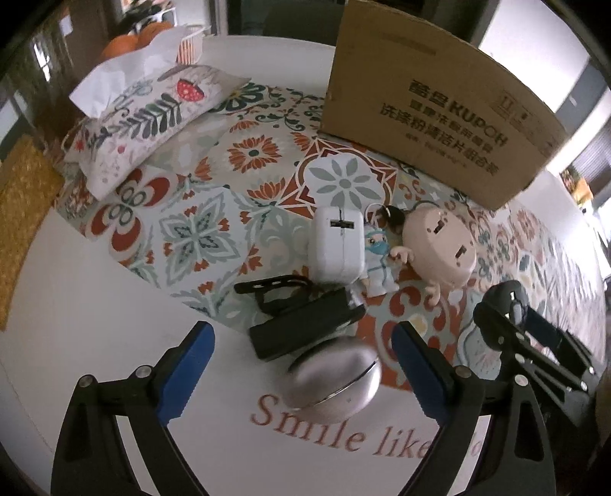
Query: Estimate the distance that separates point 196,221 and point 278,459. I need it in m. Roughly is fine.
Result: about 0.19 meters
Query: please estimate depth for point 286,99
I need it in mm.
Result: about 252 millimeters
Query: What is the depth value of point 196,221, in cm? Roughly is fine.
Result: about 18 centimeters
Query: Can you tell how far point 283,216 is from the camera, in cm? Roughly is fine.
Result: about 19 centimeters
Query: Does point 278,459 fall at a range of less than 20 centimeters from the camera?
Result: yes
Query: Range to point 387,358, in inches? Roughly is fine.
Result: about 6 inches
